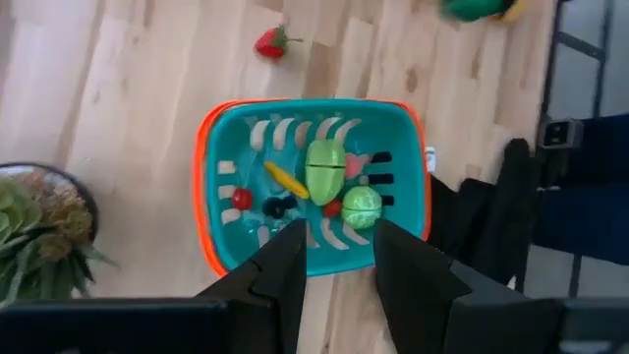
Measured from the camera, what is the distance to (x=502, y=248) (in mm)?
478

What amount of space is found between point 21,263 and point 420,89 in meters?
0.463

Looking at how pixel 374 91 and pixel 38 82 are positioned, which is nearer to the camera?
pixel 38 82

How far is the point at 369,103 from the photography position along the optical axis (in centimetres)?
31.2

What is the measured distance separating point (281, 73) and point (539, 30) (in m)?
0.460

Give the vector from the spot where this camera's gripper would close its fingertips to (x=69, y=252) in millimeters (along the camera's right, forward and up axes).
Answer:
(-199, 132, -36)

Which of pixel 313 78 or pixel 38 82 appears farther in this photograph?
pixel 313 78

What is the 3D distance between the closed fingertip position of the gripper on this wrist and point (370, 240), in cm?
27.4

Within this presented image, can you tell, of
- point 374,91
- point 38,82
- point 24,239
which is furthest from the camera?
point 374,91

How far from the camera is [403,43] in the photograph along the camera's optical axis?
44.6 cm

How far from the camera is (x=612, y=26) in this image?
6.427 feet

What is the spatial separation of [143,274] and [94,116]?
17.3 centimetres

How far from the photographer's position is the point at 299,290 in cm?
8.4

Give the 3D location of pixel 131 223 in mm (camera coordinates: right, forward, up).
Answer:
(-196, 334, -46)

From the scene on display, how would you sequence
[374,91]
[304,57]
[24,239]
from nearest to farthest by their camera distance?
[24,239] < [304,57] < [374,91]

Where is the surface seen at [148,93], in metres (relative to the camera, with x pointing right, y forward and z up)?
(-0.180, 0.340, 0.092)

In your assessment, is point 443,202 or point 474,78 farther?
point 474,78

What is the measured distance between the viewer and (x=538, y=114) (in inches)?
20.91

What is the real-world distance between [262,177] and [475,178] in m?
0.325

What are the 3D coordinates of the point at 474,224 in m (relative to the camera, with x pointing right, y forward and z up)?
(0.225, 0.451, -0.064)

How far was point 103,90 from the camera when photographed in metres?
0.326

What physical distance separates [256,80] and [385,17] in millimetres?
206

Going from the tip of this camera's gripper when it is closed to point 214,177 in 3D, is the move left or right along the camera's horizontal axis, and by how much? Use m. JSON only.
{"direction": "left", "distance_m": 0.099}

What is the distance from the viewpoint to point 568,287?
5.474ft

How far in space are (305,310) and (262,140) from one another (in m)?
0.216

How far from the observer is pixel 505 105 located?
507 mm

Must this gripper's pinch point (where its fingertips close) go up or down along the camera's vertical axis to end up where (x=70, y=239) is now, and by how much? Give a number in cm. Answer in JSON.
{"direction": "down", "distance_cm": 2.7}
